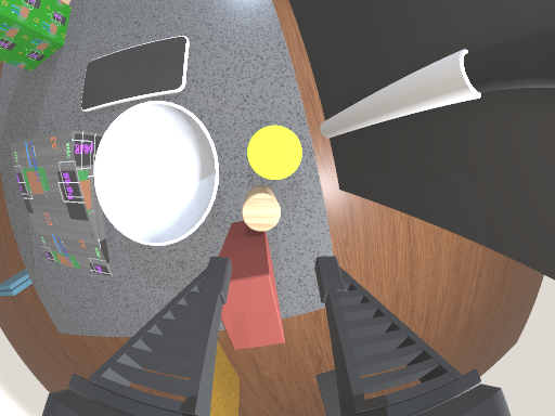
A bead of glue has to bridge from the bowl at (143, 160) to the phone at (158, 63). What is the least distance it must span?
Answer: roughly 1.4 inches
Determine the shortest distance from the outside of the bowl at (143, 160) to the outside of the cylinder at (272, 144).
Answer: roughly 1.2 inches
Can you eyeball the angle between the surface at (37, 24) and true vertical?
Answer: roughly 0°
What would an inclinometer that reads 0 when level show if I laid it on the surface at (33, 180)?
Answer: roughly 18°
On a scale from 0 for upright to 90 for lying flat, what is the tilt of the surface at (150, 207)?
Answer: roughly 51°
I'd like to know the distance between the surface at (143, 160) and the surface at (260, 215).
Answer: roughly 6.3 inches
